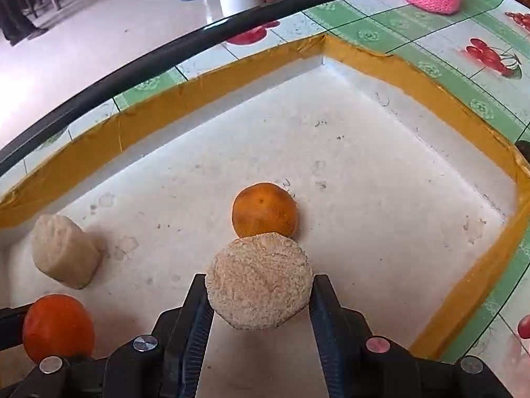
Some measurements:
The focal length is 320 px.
Comparing the lighter orange at (264, 211) with the pale rough chunk at (259, 281), the object at greater depth is the lighter orange.
In reality, the pale rough chunk at (259, 281) is 1.4 in wide.
Measured from the camera, the worktop at (527, 287) is 5.3 in away.
